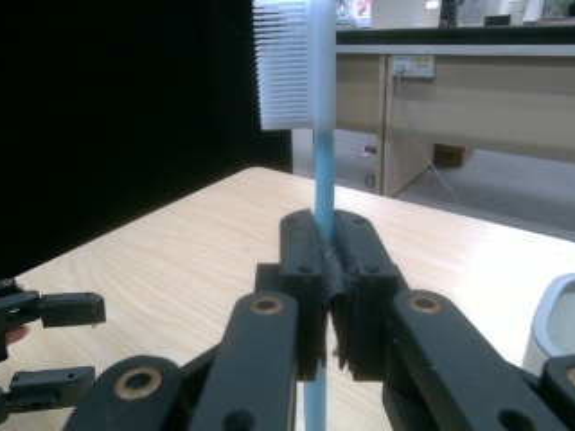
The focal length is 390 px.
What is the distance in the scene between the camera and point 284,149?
4.961 feet

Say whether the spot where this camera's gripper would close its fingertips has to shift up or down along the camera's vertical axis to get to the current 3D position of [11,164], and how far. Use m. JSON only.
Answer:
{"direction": "up", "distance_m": 0.137}

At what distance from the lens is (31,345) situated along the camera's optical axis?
34.3cm

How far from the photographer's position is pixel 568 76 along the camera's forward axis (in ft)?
4.027

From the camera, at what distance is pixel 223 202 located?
56.7 centimetres

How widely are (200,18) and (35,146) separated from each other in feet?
2.307

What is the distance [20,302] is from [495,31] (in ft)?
3.555

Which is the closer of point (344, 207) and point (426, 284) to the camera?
point (426, 284)

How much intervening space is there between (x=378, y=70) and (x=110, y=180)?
1114 millimetres

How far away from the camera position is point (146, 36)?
1.216m

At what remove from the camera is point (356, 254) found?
0.083m

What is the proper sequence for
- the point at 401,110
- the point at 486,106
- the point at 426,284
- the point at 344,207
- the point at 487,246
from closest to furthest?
the point at 426,284 → the point at 487,246 → the point at 344,207 → the point at 486,106 → the point at 401,110

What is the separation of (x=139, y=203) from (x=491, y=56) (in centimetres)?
131.3

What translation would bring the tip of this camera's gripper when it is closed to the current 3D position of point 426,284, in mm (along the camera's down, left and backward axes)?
(60, -125, -262)

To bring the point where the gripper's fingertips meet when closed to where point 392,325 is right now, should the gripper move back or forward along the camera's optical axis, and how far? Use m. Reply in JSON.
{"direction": "back", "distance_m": 0.040}

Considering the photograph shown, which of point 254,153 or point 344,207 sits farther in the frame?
point 254,153

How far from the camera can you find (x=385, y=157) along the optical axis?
1.731 metres

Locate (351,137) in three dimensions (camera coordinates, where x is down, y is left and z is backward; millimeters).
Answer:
(-548, -448, -2744)

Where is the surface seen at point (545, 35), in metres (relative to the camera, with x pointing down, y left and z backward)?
(-0.400, -0.571, -0.860)

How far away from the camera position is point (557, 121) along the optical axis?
1.298 metres

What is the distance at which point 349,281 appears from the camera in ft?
0.259

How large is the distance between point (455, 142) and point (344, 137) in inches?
48.44

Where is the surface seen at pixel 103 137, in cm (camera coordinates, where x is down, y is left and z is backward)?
(-23.6, 55.6, -117.2)

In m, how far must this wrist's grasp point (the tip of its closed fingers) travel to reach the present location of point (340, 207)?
0.418

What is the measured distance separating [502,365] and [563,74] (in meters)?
1.525

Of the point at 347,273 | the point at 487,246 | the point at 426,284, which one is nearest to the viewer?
the point at 347,273

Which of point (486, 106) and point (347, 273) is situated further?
point (486, 106)
